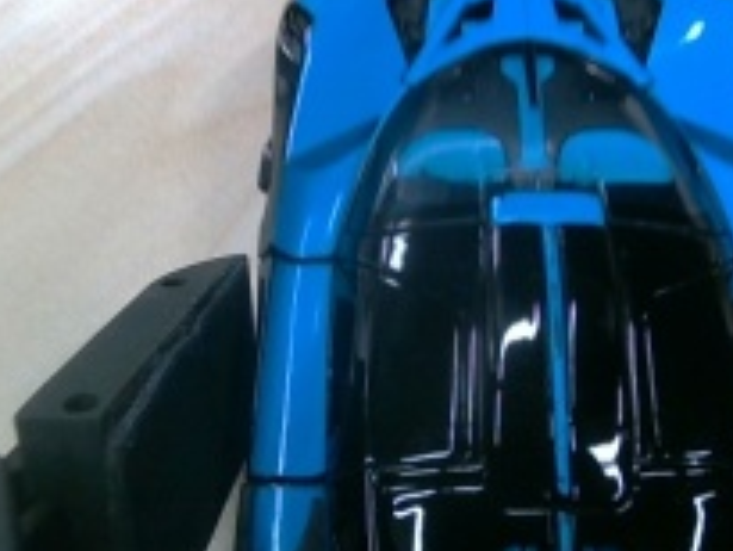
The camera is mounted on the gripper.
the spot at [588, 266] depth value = 73 millimeters
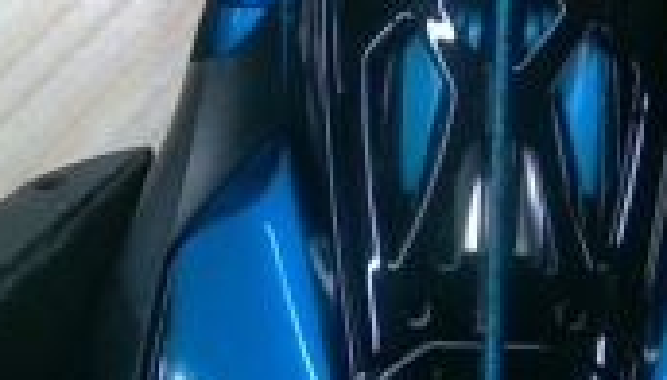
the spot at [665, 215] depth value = 65 millimeters
